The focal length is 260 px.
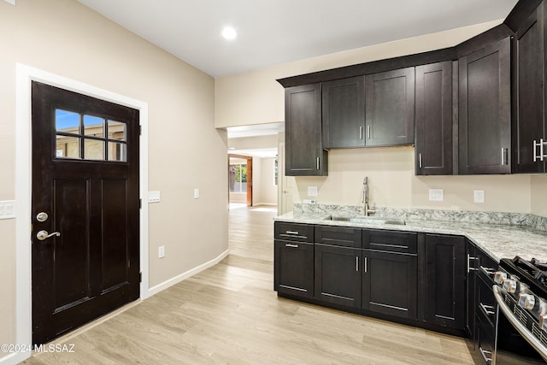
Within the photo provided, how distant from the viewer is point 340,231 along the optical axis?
262 centimetres

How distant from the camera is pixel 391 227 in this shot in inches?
95.0

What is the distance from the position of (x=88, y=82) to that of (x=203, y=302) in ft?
8.15

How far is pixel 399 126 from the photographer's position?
104 inches

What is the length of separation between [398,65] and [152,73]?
272 centimetres

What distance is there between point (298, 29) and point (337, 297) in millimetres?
2818

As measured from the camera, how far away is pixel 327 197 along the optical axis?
10.9 ft

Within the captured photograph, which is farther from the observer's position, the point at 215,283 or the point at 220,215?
the point at 220,215

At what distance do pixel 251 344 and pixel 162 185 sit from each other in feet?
6.72

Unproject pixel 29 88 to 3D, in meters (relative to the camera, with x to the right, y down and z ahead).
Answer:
(-1.88, -0.72, 2.02)

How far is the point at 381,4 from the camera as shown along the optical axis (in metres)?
2.38

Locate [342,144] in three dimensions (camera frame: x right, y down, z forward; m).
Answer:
(0.76, -0.43, 2.90)

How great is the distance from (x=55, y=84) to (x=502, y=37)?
365cm

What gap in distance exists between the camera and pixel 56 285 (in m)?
2.20

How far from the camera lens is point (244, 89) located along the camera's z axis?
12.8 ft

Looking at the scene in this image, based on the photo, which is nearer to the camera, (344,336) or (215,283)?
(344,336)

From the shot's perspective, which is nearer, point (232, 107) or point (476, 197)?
point (476, 197)

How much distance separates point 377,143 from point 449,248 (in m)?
1.17

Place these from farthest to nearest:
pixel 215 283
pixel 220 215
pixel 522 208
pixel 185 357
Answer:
pixel 220 215, pixel 215 283, pixel 522 208, pixel 185 357

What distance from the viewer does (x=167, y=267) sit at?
10.8ft

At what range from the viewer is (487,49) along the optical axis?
220cm

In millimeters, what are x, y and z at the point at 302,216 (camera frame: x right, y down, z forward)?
(343, 398, 3049)

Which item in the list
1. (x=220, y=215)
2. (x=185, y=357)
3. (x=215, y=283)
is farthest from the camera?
(x=220, y=215)
